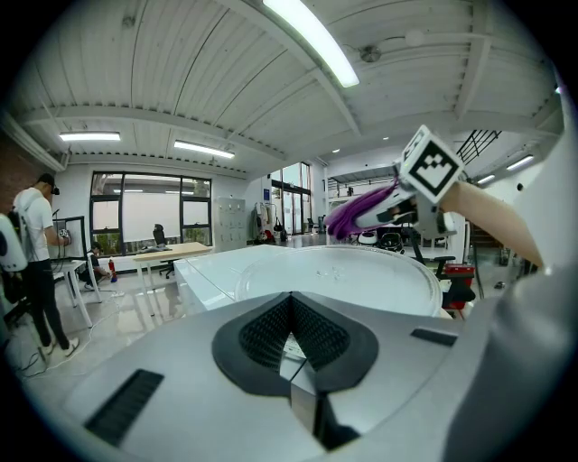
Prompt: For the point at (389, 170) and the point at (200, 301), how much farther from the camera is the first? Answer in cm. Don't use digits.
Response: one hundred sixty-nine centimetres

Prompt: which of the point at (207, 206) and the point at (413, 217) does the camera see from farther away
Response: the point at (207, 206)

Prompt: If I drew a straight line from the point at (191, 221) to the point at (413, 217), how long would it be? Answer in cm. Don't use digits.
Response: four hundred seventy-three centimetres

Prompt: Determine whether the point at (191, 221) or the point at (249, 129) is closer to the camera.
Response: the point at (249, 129)

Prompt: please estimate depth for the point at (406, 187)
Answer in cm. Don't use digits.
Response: seventeen centimetres

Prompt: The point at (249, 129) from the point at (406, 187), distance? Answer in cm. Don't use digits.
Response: two hundred ninety-five centimetres

